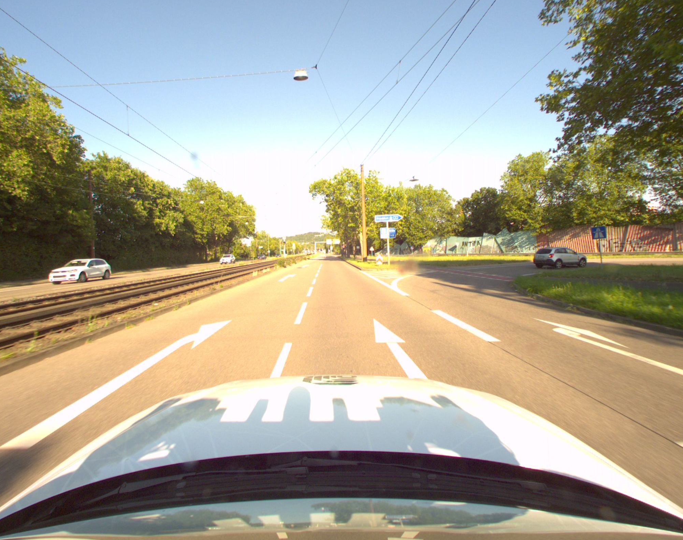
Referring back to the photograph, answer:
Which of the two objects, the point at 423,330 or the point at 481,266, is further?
the point at 481,266

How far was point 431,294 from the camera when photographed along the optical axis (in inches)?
488

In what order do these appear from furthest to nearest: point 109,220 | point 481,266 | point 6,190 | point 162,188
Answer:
1. point 162,188
2. point 109,220
3. point 481,266
4. point 6,190

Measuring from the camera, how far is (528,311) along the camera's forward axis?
8798mm

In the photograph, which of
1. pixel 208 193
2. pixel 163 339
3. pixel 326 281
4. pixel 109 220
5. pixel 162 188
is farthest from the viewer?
pixel 208 193

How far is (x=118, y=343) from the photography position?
5691 millimetres

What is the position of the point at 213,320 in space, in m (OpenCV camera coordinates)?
(-3.01, 1.14, 7.65)

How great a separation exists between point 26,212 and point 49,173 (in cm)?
468

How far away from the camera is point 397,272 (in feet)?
80.9

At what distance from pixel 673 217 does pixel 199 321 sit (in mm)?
60404

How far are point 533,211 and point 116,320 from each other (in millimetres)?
65050

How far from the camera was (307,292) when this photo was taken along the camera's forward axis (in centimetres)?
1263

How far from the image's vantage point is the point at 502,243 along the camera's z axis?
65.2 meters

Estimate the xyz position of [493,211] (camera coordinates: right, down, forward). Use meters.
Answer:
(32.63, -12.64, 72.50)

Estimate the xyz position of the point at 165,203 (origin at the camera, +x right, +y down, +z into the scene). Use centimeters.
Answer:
(-2792, -1031, 5040)

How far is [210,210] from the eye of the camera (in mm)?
65851

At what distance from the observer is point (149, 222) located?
48.2 m

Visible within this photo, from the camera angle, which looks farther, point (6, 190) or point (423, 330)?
point (6, 190)

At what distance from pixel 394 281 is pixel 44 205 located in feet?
101

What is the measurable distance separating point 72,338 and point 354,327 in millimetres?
5083

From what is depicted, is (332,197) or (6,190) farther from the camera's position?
(332,197)

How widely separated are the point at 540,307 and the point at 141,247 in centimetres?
5047

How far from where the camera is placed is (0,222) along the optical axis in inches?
924
